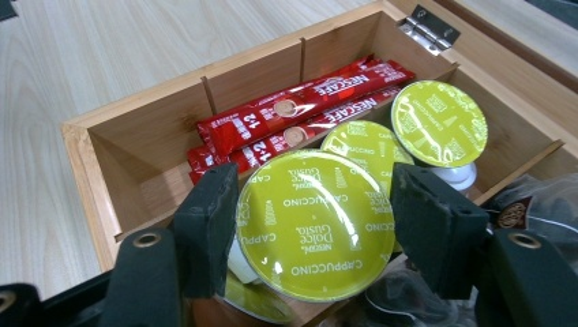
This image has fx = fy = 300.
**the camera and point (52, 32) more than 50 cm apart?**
No.

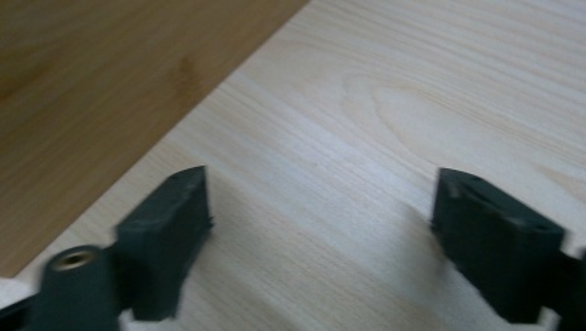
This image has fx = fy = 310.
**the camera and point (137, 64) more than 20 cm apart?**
No.

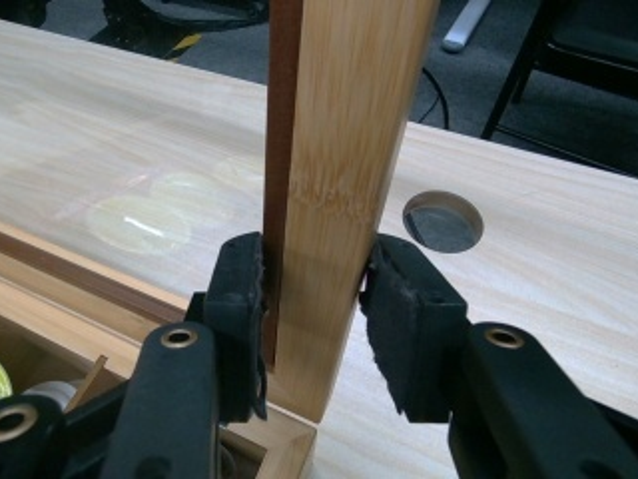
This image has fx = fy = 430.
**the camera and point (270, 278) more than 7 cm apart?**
Yes.

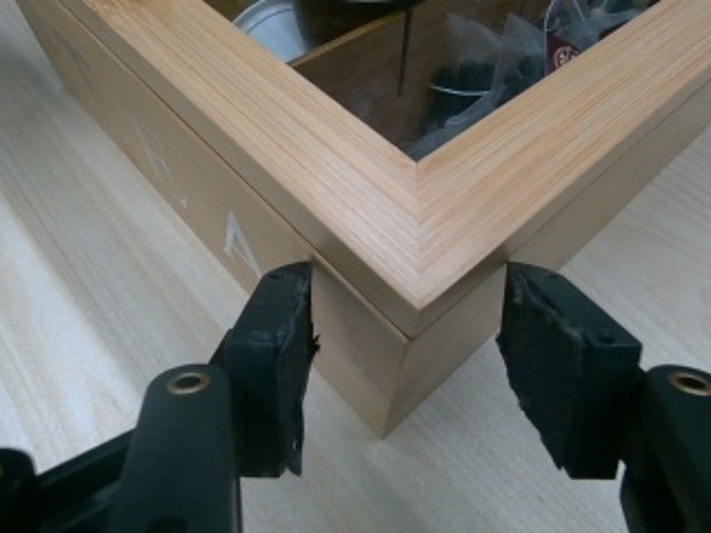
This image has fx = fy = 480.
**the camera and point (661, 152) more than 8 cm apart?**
Yes.

